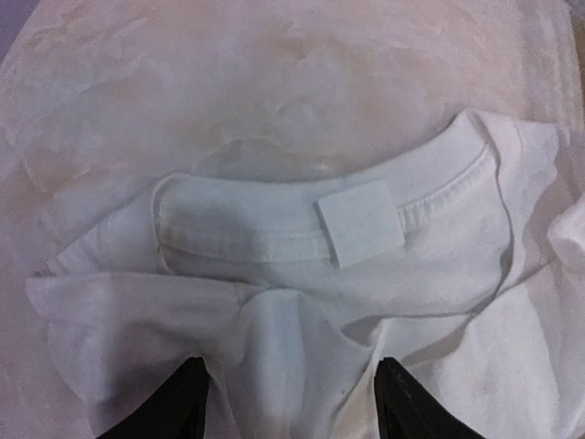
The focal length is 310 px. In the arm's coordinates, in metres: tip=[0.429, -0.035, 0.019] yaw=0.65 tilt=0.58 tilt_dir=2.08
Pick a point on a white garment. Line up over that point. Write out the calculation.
White garment: at (287, 294)
Spot straight below the gripper: (287, 362)
Offset right in the picture ≈ -0.001 m
Offset up in the picture ≈ 0.026 m
Picture right, in the arm's axes = (cos(yaw), sin(yaw)) = (cos(0.65), sin(0.65)) = (0.796, 0.605)
Picture up, in the arm's axes = (-sin(yaw), cos(yaw)) = (-0.605, 0.796)
Move = offset right · picture right + offset up · picture up = -0.001 · (0.796, 0.605) + 0.026 · (-0.605, 0.796) = (-0.017, 0.020) m
Goal = tip + move = (0.429, -0.035) + (-0.017, 0.020) = (0.412, -0.015) m
Length of the move = √((-0.017)² + 0.020²) = 0.026 m
Lined up to begin with (within 0.02 m)? 0.026 ≥ 0.02, so no
